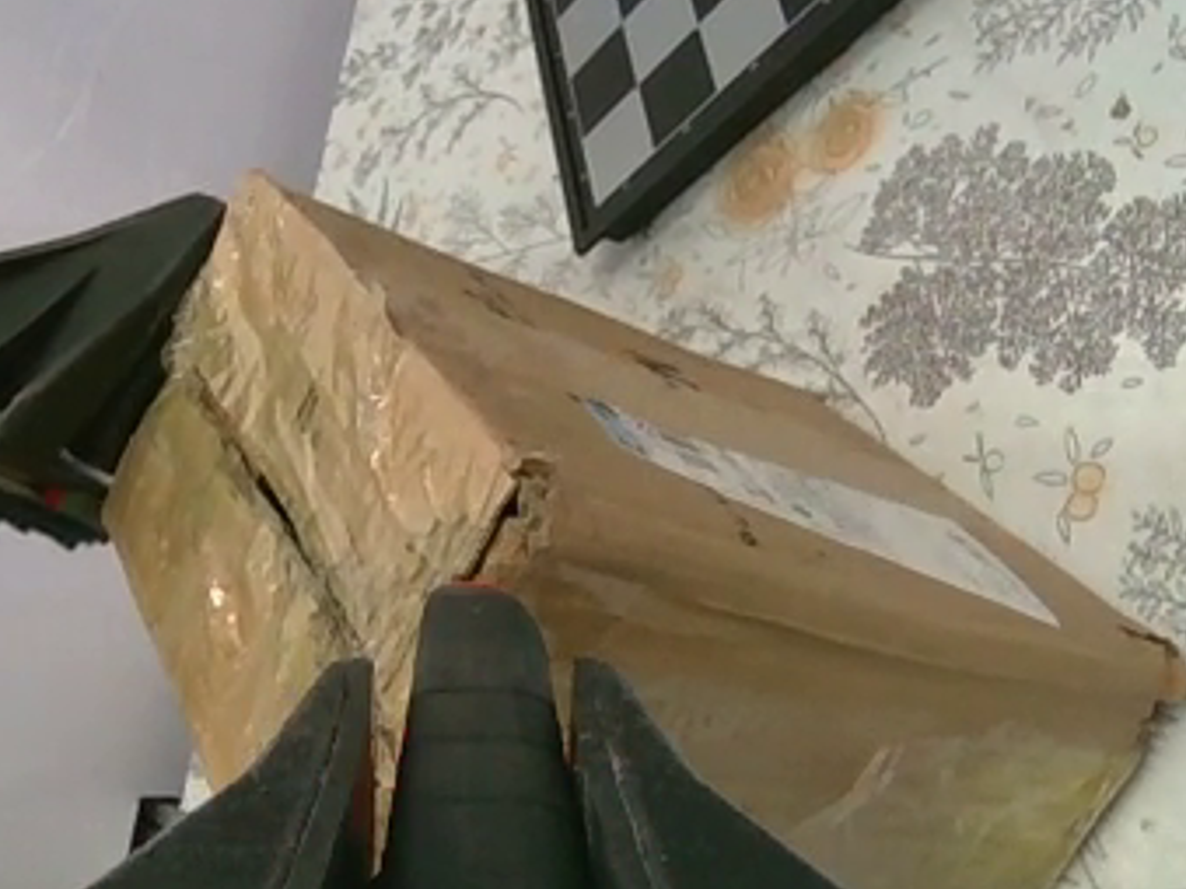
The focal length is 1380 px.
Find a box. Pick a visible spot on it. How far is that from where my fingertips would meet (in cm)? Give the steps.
Where the fingertips would meet: pixel (481, 696), depth ~ 14.9 cm
Box: pixel (390, 418), depth ~ 25.7 cm
Forward = object depth - fingertip depth = 25.7 - 14.9 = 10.8 cm
Right of the fingertips ~ -1.8 cm
Down from the fingertips ~ -3.8 cm
Straight-line distance = sqrt(forward**2 + right**2 + down**2) = sqrt(10.8**2 + (-1.8)**2 + (-3.8)**2) = 11.6 cm
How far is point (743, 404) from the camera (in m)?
0.37
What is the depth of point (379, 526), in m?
0.25
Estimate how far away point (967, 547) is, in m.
0.35
